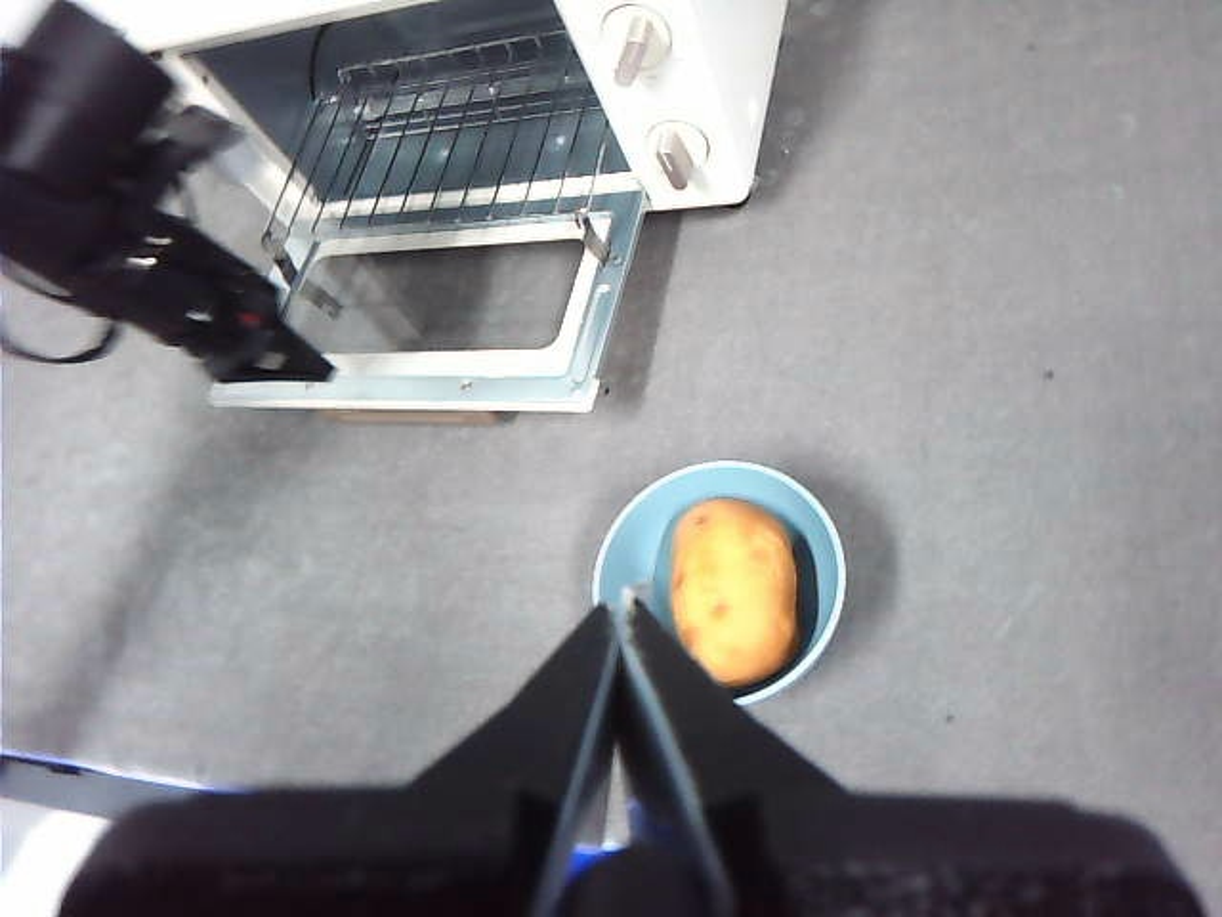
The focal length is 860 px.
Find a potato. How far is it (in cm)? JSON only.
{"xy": [732, 562], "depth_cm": 40.0}
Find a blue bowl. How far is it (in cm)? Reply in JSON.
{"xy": [634, 554], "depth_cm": 45.1}
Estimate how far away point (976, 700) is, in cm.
39.6
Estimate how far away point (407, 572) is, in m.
0.532
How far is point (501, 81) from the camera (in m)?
0.644
